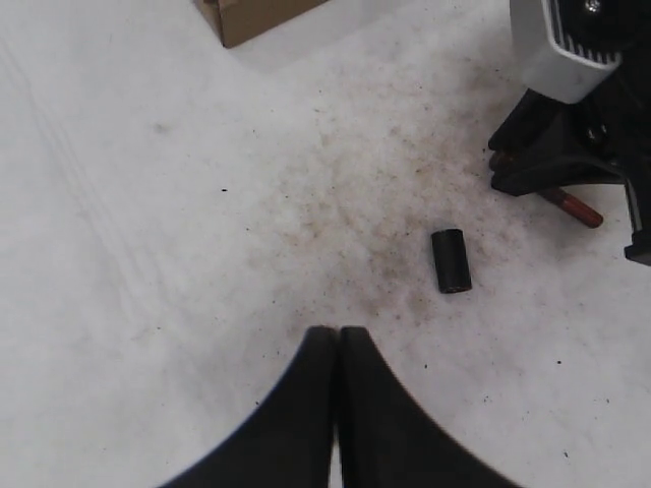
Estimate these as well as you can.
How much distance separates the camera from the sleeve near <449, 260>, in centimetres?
around 27.8 centimetres
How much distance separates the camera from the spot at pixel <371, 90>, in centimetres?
around 31.9 centimetres
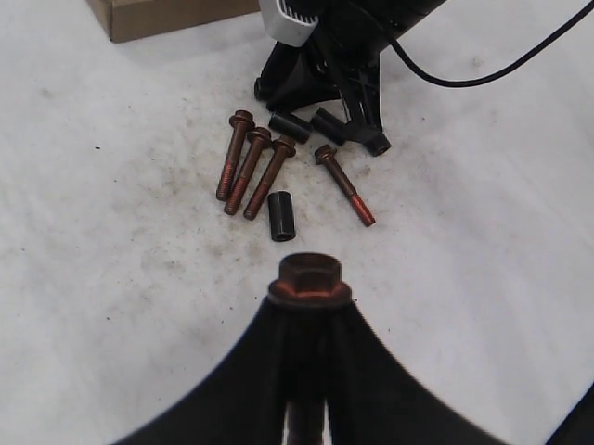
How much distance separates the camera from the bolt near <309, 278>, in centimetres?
around 10.5 centimetres
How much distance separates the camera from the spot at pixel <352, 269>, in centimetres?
around 34.4 centimetres
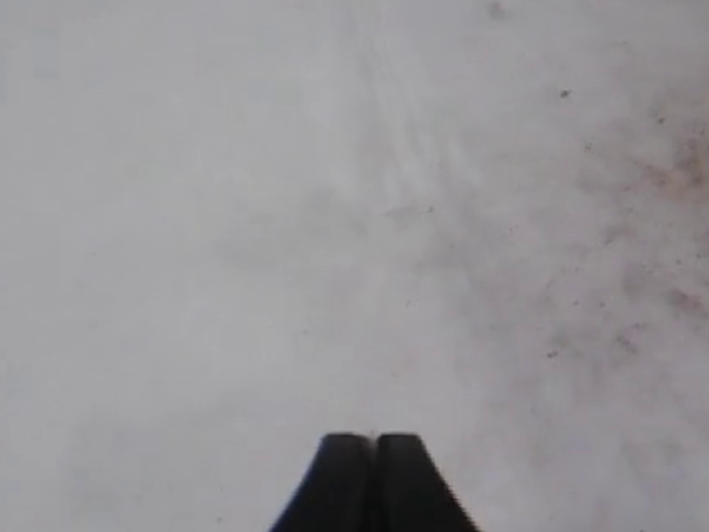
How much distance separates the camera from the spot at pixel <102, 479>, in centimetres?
around 23.2 centimetres
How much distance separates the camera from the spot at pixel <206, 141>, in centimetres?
around 30.6 centimetres
